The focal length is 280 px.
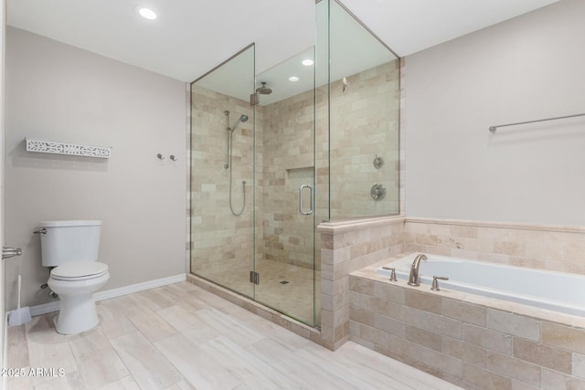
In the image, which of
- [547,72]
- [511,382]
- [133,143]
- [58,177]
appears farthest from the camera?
[133,143]

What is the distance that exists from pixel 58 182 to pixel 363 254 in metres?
2.66

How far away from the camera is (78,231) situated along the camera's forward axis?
234cm

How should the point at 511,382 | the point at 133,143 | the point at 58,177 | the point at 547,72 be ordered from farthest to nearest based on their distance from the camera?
the point at 133,143
the point at 58,177
the point at 547,72
the point at 511,382

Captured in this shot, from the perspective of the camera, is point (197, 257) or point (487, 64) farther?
point (197, 257)

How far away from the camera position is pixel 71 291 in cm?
196

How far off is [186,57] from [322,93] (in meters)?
1.50

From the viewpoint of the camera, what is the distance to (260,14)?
2146 mm

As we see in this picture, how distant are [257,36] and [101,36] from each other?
4.35 feet

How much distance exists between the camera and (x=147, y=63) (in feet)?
9.38

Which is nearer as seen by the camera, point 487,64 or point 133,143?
point 487,64

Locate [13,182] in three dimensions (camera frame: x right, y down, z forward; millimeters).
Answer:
(-2222, -102, 2229)

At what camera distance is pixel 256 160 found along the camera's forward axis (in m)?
3.04

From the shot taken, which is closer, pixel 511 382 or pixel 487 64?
pixel 511 382

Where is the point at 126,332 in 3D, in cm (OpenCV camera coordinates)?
(-121, 101, 205)

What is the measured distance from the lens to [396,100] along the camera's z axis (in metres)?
2.78

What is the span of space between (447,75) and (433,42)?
12.7 inches

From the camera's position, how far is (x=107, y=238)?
8.90 ft

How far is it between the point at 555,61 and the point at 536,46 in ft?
0.59

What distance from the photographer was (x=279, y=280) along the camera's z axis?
9.35 feet

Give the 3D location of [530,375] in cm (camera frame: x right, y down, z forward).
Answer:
(114, 86, 134)

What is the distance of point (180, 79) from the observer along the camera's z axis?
324 cm

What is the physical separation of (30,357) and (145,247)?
1.31 metres
